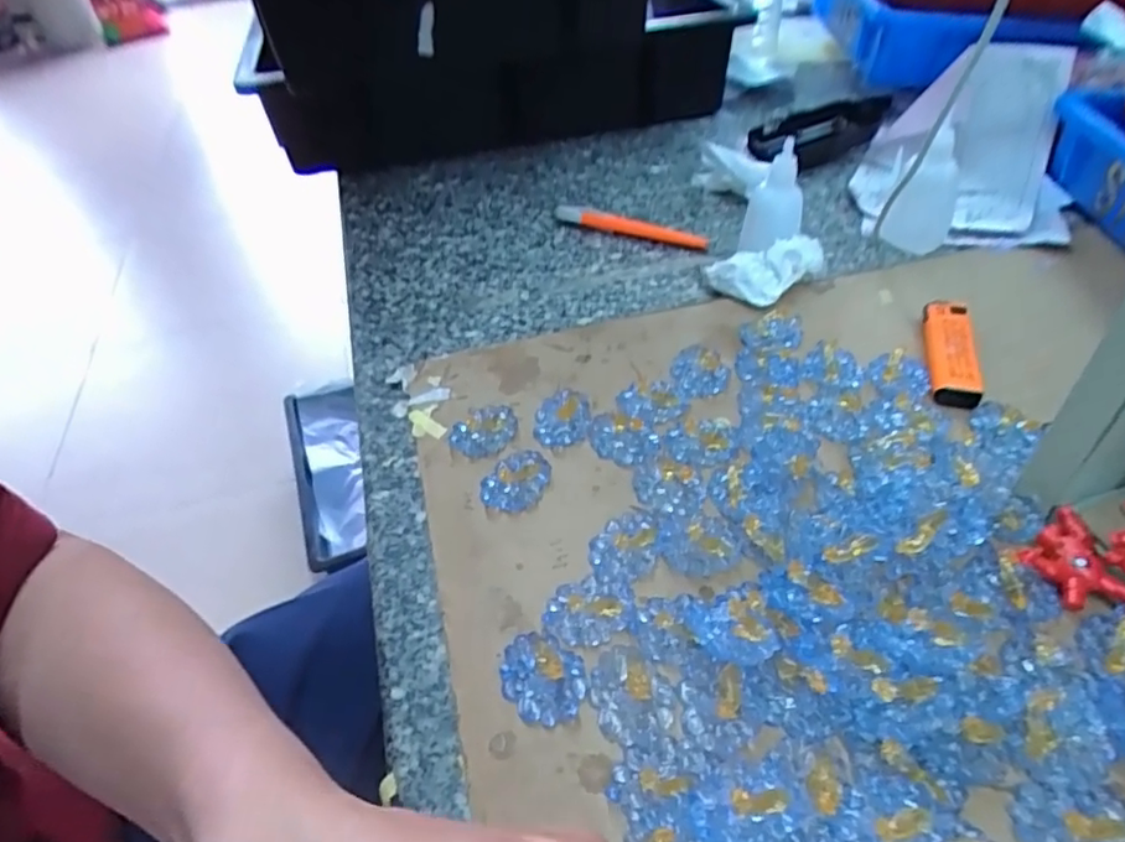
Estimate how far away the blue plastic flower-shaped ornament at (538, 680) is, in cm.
27.4
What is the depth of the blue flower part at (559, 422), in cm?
37.2
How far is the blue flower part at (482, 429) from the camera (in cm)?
37.0
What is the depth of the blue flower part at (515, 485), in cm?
34.6
